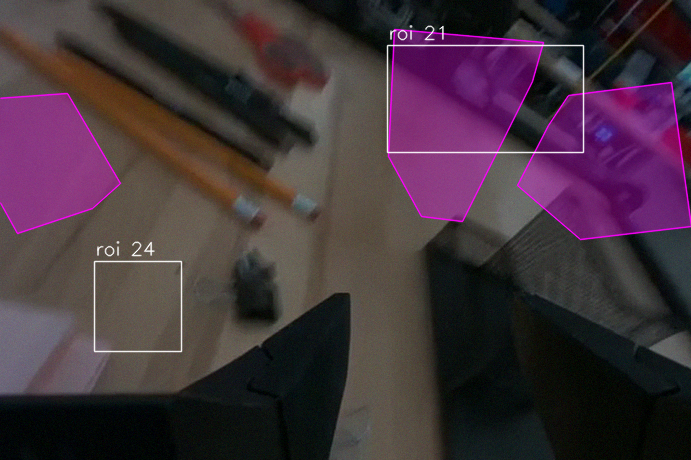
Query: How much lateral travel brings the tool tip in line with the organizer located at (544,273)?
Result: right by 10.4 centimeters
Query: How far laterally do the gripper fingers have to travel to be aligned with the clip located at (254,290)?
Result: left by 7.8 centimeters
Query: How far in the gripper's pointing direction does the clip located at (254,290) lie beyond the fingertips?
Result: approx. 8.9 centimeters
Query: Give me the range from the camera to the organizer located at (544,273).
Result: approx. 31.3 centimeters
